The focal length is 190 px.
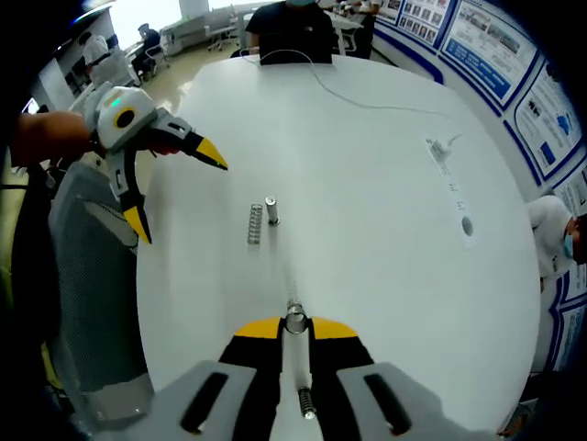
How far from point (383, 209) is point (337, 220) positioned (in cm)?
8.0

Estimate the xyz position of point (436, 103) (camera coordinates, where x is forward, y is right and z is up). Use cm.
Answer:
(43.7, 48.5, 42.8)

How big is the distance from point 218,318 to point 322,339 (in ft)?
0.60

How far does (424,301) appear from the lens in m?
0.23

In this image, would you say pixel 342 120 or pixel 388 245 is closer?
pixel 388 245

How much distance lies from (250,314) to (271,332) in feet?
0.49

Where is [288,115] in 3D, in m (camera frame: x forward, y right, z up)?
(0.336, -0.017, 0.218)

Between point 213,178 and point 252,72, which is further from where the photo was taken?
point 252,72

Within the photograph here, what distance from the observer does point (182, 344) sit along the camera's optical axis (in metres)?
0.19

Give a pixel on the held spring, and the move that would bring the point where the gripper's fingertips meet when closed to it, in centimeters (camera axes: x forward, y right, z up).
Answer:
(293, 320), offset (-0.6, -0.6, -0.1)

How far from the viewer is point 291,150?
0.30 meters

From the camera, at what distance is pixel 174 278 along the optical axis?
222mm

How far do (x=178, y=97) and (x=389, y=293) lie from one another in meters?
2.44

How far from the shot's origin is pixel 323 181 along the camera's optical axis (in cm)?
28.4

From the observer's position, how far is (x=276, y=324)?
0.311 feet

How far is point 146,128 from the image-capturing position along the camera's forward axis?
16.0 centimetres

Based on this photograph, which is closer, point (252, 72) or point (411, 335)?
point (411, 335)

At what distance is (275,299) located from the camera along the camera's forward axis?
224 mm
